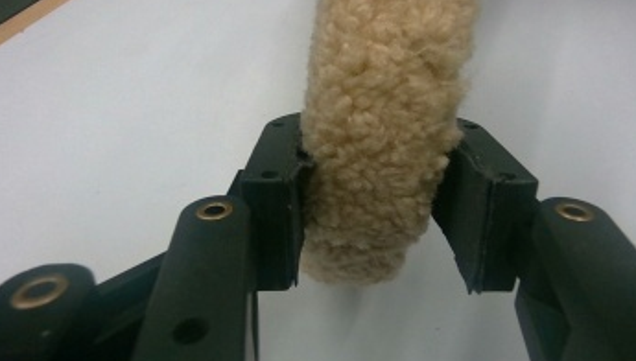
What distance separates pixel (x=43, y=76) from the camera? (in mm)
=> 305 mm from the camera.
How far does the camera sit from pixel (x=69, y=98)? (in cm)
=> The depth is 27.7 cm.
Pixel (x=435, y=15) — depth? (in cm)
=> The depth is 7.9 cm.
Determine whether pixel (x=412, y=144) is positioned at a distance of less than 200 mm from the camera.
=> Yep.
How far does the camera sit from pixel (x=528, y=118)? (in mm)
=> Looks like 186 mm.
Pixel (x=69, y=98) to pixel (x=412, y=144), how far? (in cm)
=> They're about 27.2 cm apart.
